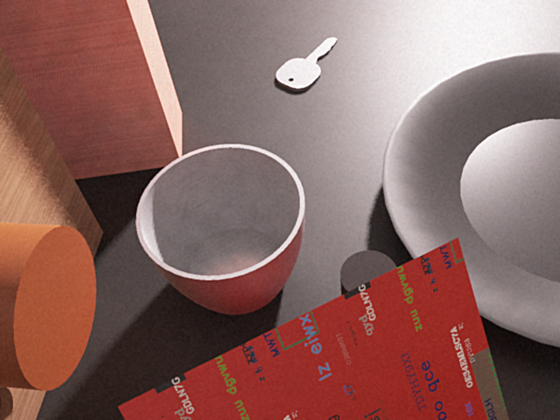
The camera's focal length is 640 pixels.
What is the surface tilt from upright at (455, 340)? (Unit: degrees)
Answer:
34°
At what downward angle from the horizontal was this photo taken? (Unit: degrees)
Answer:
52°
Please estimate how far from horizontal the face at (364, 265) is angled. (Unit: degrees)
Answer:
0°
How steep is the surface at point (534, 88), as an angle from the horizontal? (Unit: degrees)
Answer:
20°
